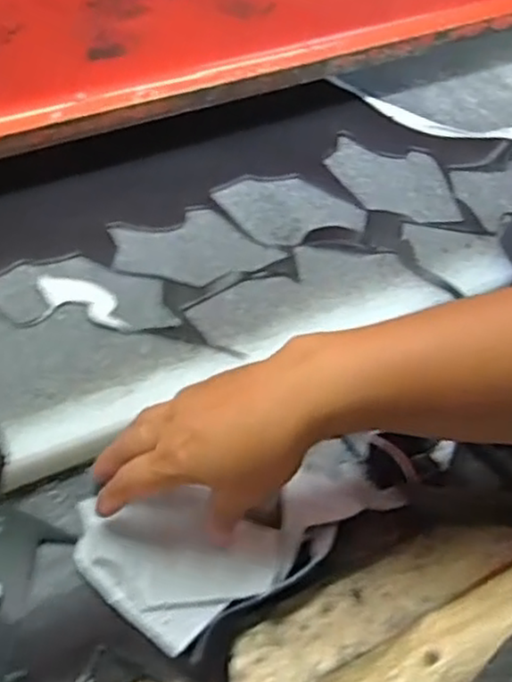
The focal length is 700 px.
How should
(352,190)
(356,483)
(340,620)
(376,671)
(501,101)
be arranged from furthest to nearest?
(501,101) > (352,190) > (356,483) > (340,620) > (376,671)

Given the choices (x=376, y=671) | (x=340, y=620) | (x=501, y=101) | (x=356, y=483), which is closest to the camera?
(x=376, y=671)

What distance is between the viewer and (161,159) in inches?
25.42

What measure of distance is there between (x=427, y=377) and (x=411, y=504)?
4.90 inches

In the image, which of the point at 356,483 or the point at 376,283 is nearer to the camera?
the point at 356,483

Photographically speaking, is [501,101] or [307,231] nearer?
[307,231]

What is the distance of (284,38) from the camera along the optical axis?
2.208 feet

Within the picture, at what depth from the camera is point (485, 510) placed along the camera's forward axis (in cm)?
48.3

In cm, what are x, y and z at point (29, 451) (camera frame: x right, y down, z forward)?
(-15.2, 7.2, 46.8)

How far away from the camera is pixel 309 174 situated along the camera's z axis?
2.173ft

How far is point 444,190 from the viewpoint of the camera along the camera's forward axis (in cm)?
65.4

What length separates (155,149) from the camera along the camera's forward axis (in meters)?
0.657

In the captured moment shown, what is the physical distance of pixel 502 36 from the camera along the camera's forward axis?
78.7 cm

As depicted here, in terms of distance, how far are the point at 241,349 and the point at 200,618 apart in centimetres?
18.7

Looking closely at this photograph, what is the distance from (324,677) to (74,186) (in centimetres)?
42.9

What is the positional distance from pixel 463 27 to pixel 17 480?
0.621 metres

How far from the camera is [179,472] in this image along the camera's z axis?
40.4cm

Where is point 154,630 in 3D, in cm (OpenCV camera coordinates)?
(-6.0, 16.5, 42.7)

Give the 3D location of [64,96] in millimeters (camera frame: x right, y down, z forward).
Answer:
(-167, -213, 574)

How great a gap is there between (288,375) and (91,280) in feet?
0.751

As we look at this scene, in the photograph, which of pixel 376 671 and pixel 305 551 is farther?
pixel 305 551

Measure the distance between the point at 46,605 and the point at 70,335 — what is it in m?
0.183

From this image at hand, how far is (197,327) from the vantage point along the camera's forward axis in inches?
21.20
